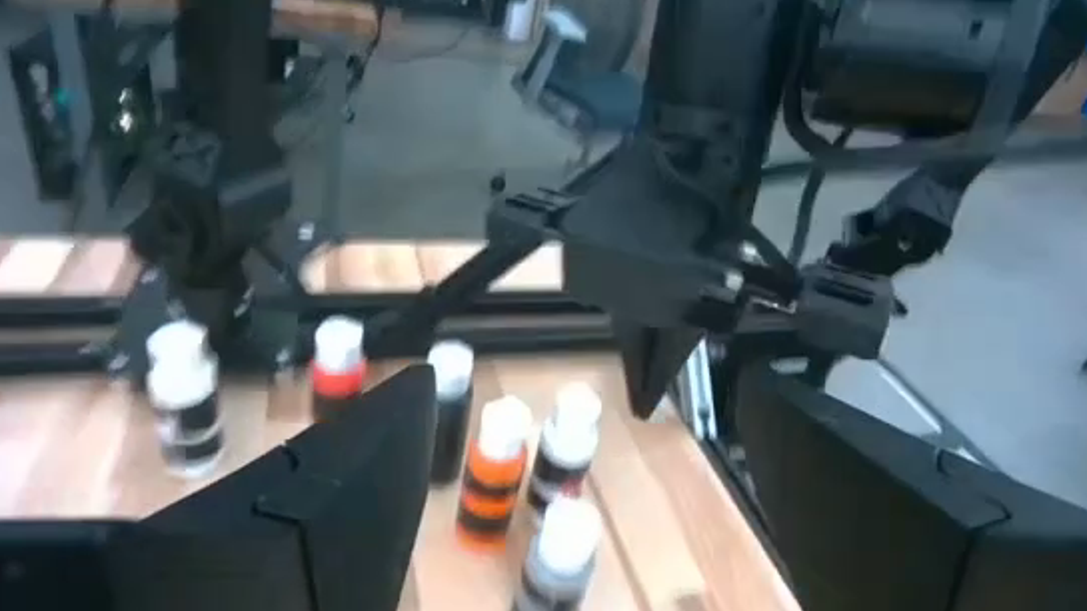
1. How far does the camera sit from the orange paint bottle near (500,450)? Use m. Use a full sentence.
Along the camera's viewing axis, the orange paint bottle near (500,450) is 0.354 metres out.
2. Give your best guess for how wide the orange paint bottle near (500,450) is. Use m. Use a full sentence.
A gripper closing on the orange paint bottle near (500,450) needs an opening of about 0.033 metres.
